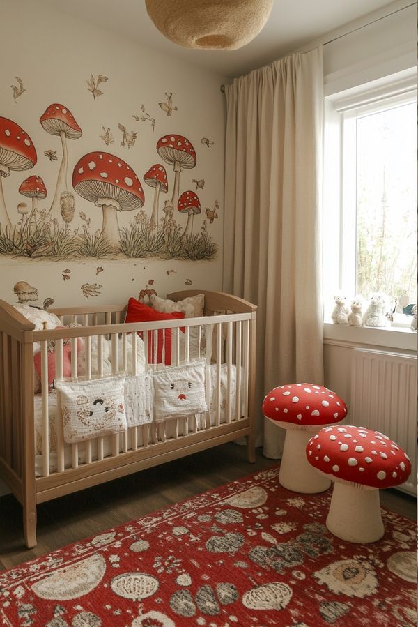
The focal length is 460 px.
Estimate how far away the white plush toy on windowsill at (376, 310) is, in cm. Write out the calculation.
Edge pixels: (375, 292), (375, 327)
Physical span ≈ 18.6 cm
Span in pixels = 327 - 292 = 35 px
Distance = focal length · physical span / span in pixels = 460 · 18.6 / 35 = 244.5 cm
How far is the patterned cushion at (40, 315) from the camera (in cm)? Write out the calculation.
Edge pixels: (13, 306), (61, 325)
Physical span ≈ 25.1 cm
Span in pixels = √((61 - 13)² + (325 - 306)²) = 52 px
Distance = focal length · physical span / span in pixels = 460 · 25.1 / 52 = 222.0 cm
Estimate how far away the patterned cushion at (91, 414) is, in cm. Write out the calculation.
Edge pixels: (60, 410), (125, 410)
Physical span ≈ 27.2 cm
Span in pixels = 125 - 60 = 65 px
Distance = focal length · physical span / span in pixels = 460 · 27.2 / 65 = 192.5 cm
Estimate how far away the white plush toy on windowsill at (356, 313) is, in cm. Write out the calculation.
Edge pixels: (357, 296), (355, 326)
Physical span ≈ 16.5 cm
Span in pixels = √((357 - 355)² + (326 - 296)²) = 30 px
Distance = focal length · physical span / span in pixels = 460 · 16.5 / 30 = 253.0 cm
